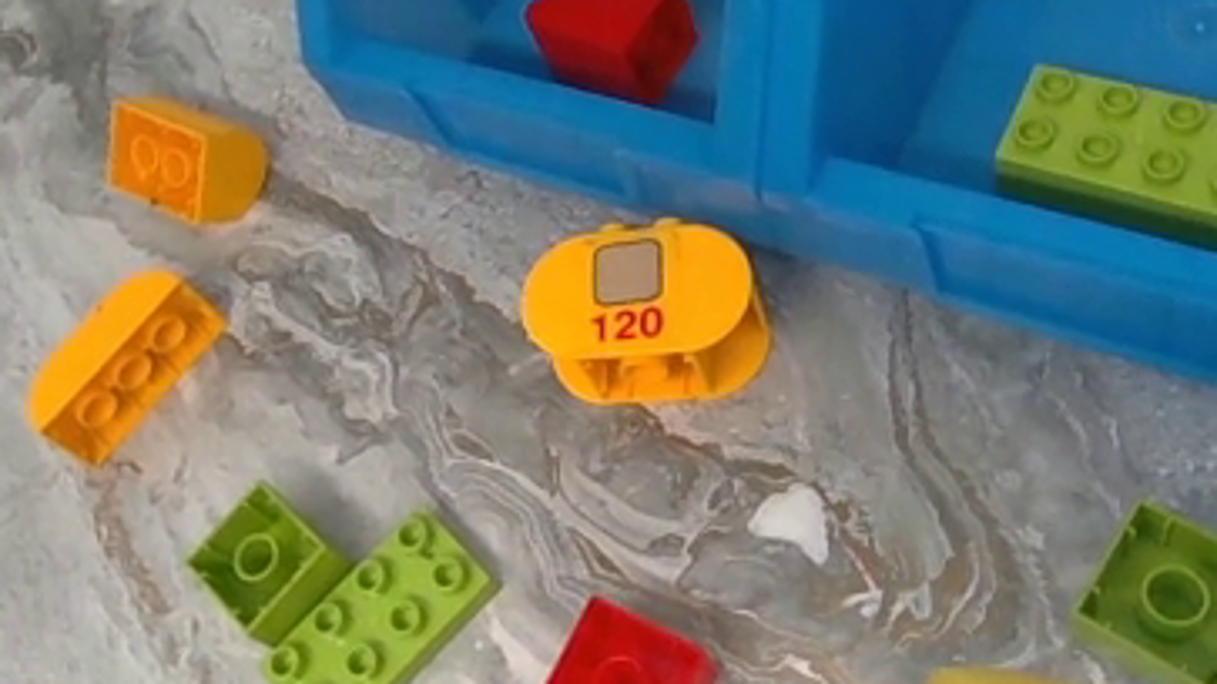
Between the orange lego at pixel <155, 326> and the green brick at pixel <417, 588>, the distance is 124mm.
Out of the green brick at pixel <417, 588> and the orange lego at pixel <155, 326>, closest to the camera is the green brick.
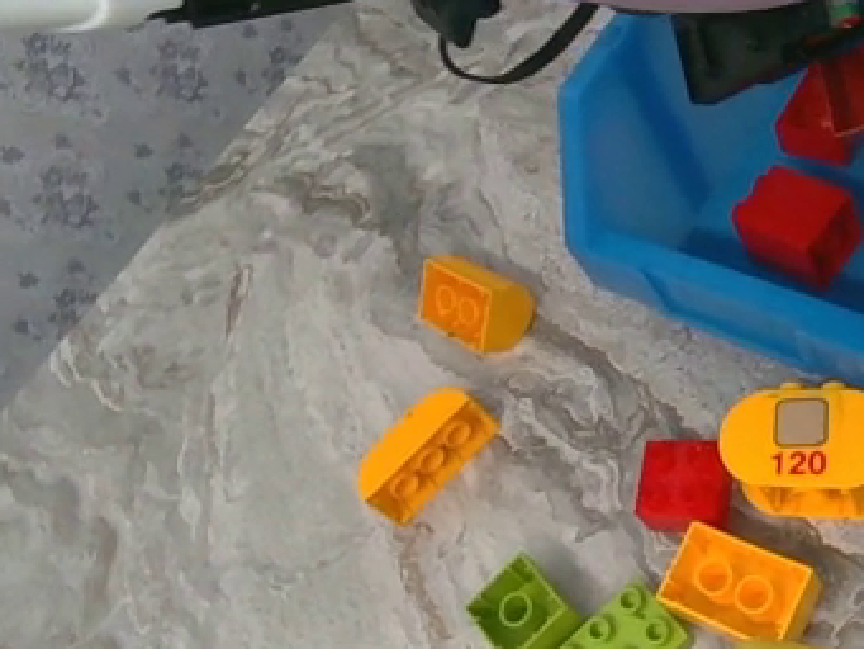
Between the orange lego at pixel <447, 429> and the orange plastic brick at pixel <728, 584>, the distance is 144mm.
Out of the orange lego at pixel <447, 429> and the orange plastic brick at pixel <728, 584>, closest to the camera is the orange plastic brick.
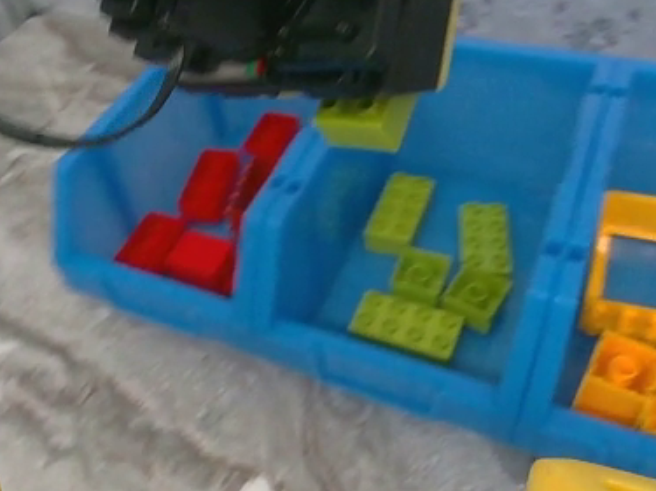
Between the blue tray at pixel <530, 130> and the lime green studded brick at pixel <403, 203>, the distance is 100mm.
Out of the chunky block at pixel <371, 124> and the blue tray at pixel <530, 130>, closest to the camera is the chunky block.
